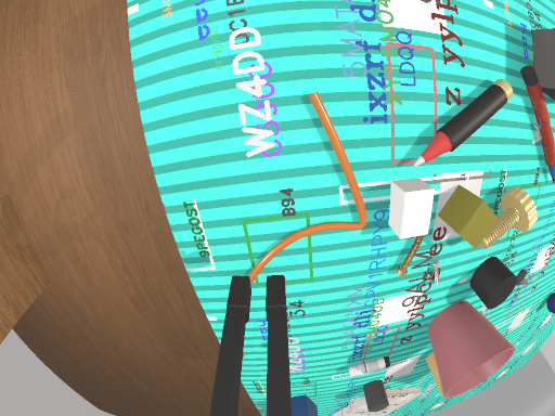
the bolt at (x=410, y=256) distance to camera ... 0.167 meters
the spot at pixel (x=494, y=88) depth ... 0.107 meters
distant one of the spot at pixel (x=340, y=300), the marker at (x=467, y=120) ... the spot at pixel (x=340, y=300)
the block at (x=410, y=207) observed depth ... 0.134 meters
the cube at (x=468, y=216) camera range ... 0.131 meters
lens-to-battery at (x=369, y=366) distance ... 0.232 meters
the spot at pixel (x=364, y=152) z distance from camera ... 0.141 meters
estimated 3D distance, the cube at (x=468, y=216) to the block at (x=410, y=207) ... 0.049 meters
